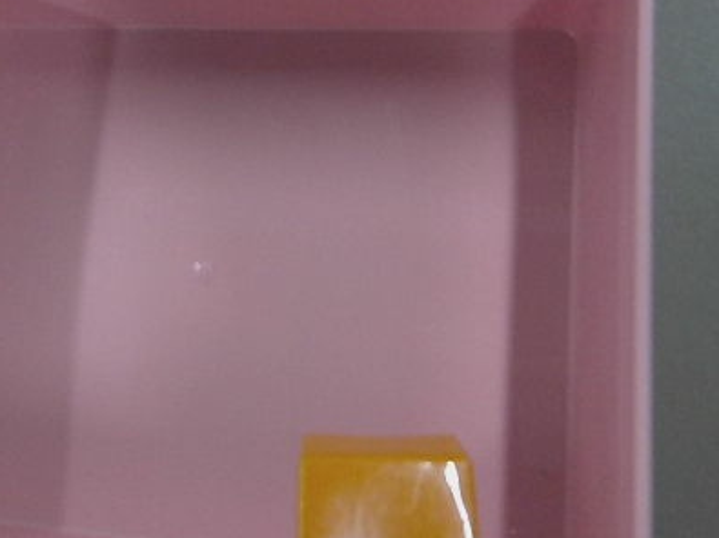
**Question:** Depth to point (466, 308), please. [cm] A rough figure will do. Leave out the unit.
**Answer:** 34

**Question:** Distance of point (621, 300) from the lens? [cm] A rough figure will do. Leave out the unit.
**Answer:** 25

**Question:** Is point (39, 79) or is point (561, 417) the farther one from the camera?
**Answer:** point (39, 79)

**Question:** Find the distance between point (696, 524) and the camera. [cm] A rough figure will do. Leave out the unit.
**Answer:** 32

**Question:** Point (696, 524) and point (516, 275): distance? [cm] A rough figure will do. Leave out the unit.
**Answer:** 11

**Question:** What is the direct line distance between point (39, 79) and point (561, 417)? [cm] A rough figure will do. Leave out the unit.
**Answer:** 27

